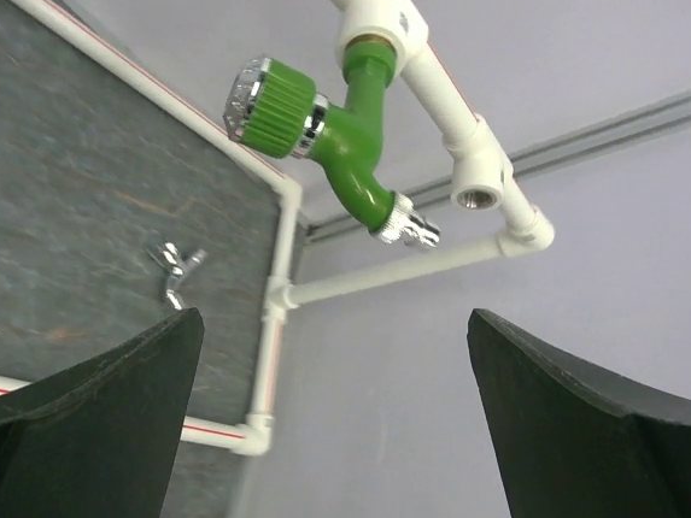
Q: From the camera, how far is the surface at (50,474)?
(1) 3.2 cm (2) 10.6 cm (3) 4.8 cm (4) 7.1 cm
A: 4
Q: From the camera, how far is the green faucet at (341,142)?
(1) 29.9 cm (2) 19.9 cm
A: 2
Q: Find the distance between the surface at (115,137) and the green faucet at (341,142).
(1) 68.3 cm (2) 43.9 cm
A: 2
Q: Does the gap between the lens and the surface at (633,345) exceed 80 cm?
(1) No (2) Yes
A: 1
